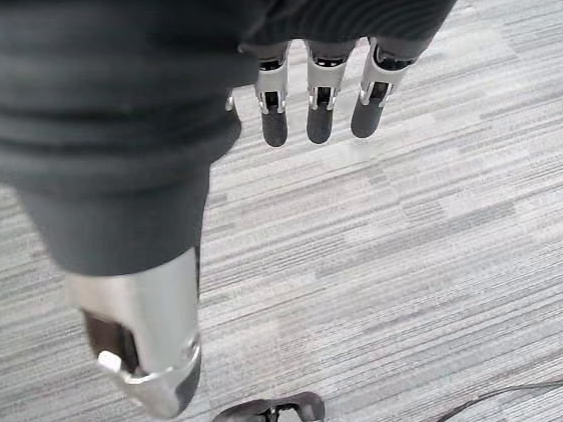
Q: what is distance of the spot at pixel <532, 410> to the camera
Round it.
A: Around 47 cm.
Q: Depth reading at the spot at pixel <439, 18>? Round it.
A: Around 9 cm.
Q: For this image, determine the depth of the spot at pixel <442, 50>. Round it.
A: Around 68 cm.
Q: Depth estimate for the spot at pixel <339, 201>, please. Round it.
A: Around 56 cm.
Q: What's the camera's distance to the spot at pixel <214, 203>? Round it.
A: Around 54 cm.
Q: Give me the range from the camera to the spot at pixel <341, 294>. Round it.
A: Around 50 cm.
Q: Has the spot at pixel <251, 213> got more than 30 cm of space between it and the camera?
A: Yes.
